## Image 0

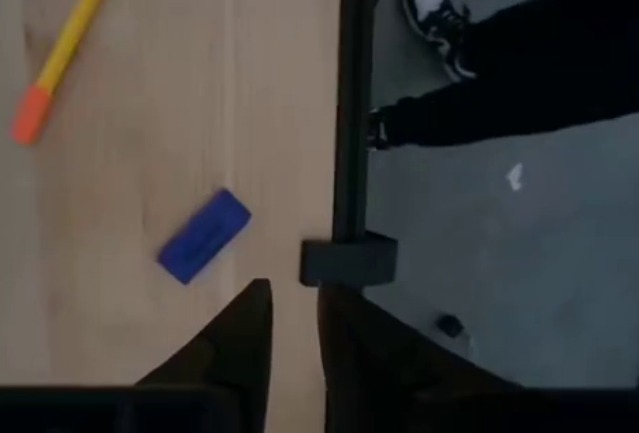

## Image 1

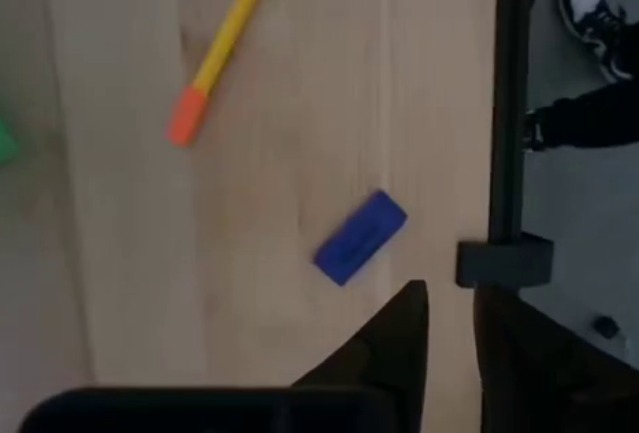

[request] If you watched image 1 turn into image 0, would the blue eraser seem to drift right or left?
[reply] left
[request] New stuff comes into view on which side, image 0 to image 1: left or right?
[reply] left
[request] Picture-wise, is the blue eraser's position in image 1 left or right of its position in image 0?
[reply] right
